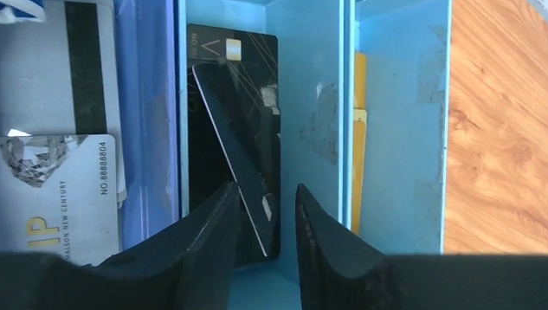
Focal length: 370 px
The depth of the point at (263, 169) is 8.3in.
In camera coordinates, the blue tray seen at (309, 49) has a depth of 7.4in.
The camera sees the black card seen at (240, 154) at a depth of 7.9in.
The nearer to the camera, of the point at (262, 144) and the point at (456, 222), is the point at (262, 144).
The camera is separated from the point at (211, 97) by 7.5in.
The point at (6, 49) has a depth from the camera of 6.0in.
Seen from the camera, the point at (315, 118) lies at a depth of 7.3in.
